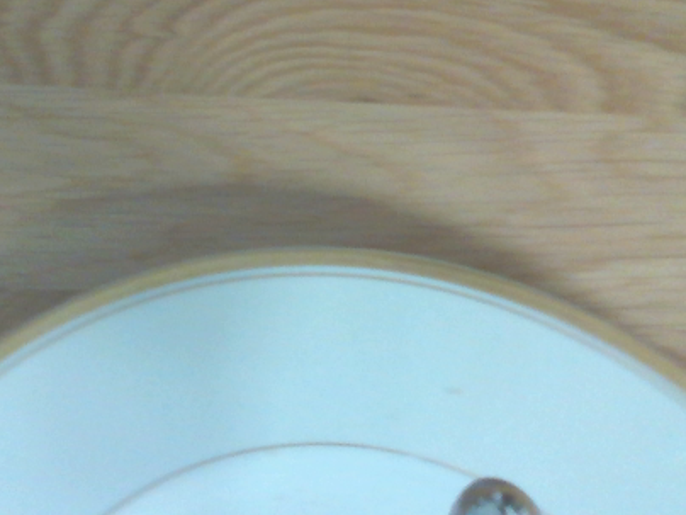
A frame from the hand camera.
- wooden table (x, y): (408, 50)
